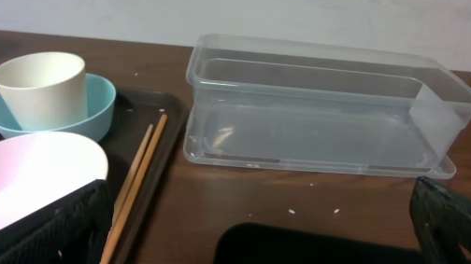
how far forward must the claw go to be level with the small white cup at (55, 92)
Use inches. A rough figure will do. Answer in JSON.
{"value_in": 8}
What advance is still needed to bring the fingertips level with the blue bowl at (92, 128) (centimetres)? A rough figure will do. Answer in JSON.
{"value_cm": 21}
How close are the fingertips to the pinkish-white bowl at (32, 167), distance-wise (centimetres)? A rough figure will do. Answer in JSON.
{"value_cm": 28}
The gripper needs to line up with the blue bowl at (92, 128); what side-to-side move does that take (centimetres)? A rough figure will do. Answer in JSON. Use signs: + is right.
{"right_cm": -18}
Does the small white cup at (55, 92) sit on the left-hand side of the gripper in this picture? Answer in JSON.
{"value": true}
